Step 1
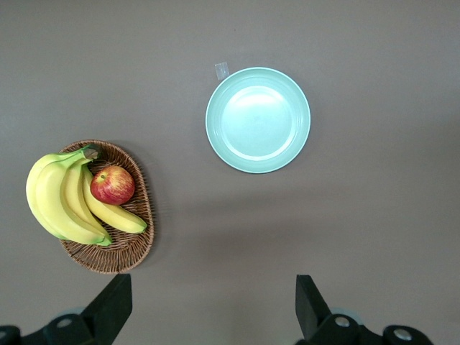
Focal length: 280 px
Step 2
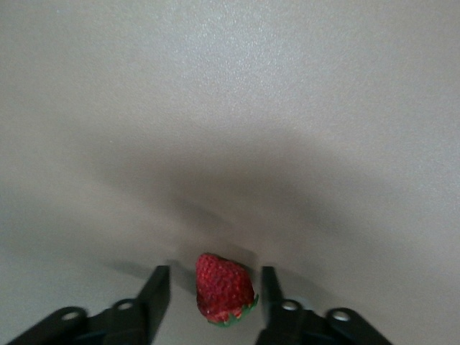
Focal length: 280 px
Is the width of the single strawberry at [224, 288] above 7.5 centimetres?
no

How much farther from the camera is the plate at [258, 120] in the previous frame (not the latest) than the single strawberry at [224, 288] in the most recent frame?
40.3 centimetres

